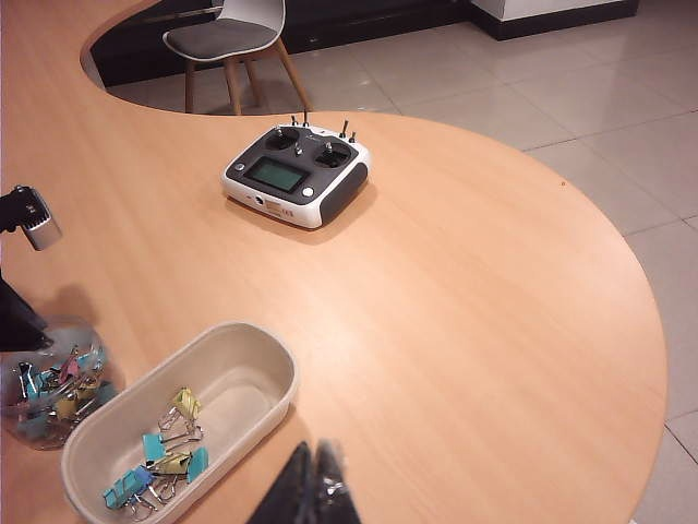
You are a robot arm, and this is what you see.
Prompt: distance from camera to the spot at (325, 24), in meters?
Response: 3.144 meters

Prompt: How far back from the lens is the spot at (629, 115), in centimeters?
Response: 235.6 centimeters

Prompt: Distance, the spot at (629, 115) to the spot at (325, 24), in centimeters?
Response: 186.3 centimeters

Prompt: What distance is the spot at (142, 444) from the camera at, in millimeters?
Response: 424 millimeters

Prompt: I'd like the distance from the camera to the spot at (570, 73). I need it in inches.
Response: 106.9 inches

